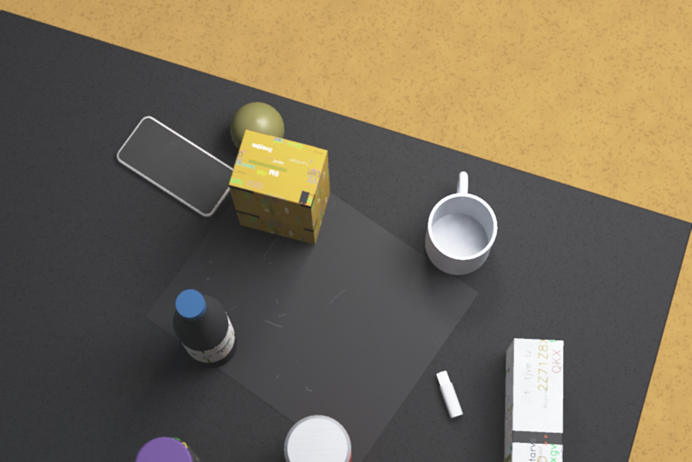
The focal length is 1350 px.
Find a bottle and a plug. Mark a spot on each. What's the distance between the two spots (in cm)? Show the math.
Bottle: pixel (204, 329), depth ≈ 146.5 cm
Plug: pixel (449, 395), depth ≈ 160.4 cm
Difference in the image plane ≈ 29.0 cm
Depth difference = 160.4 − 146.5 = 13.9 cm
Total distance = √(difference in the image plane² + depth difference²) = √(29.0² + 13.9²) = 32.2 cm
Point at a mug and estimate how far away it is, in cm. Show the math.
Position in the image: (460, 232)
Opposite edges: (435, 266), (484, 201)
Size in the image = √((484 − 435)² + (266 − 201)²) = 81 px
True size ≈ 10.0 cm
Depth = focal length × true size / size in the image = 1350 × 10.0 / 81 = 166.7 cm
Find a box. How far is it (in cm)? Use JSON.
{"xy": [280, 186], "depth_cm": 150.9}
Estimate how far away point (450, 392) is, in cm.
160.5
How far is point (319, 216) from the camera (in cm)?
162.9
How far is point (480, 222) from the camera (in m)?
1.665
